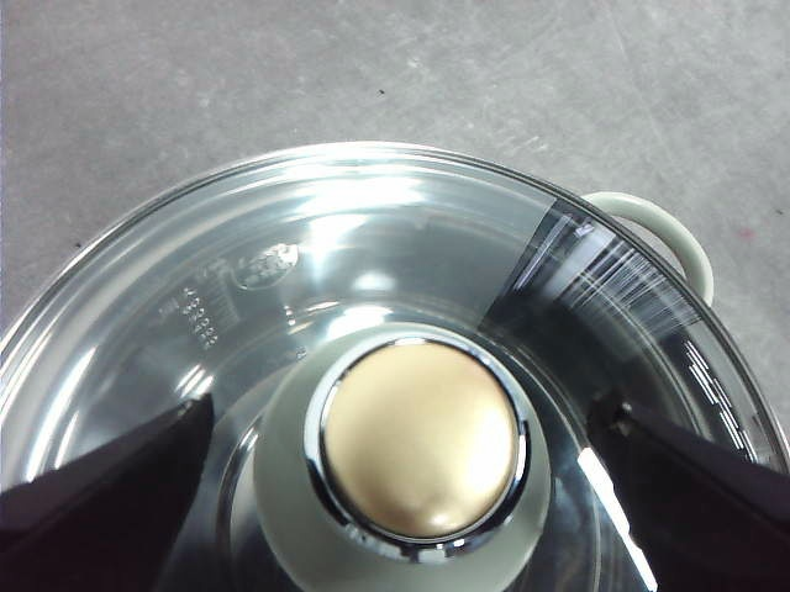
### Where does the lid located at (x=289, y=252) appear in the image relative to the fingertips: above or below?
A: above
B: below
A

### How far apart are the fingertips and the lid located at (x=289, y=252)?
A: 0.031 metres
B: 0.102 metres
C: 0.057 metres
B

